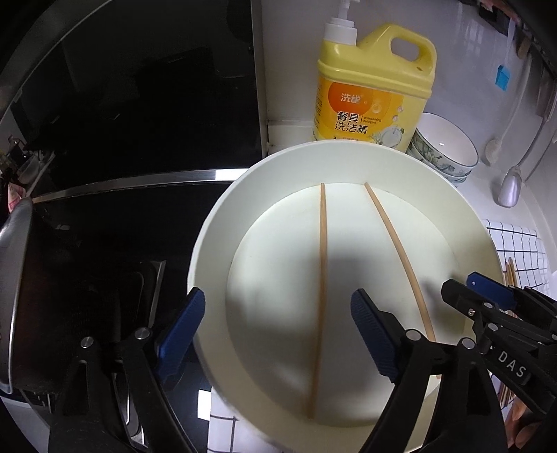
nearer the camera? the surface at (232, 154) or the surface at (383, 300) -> The surface at (383, 300)
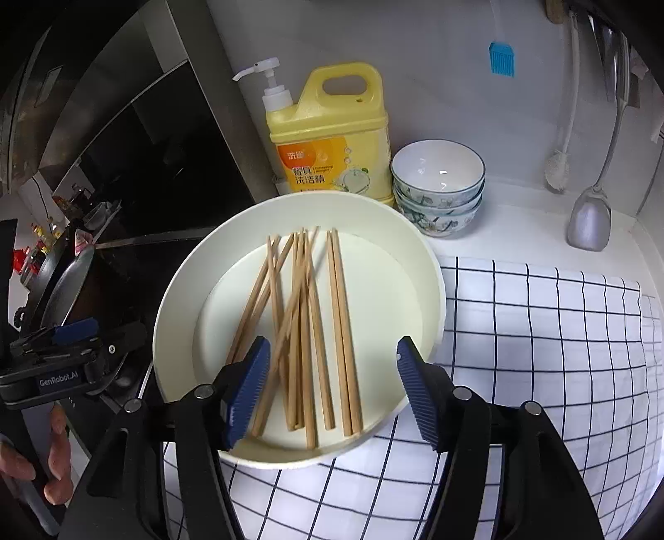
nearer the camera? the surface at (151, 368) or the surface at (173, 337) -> The surface at (173, 337)
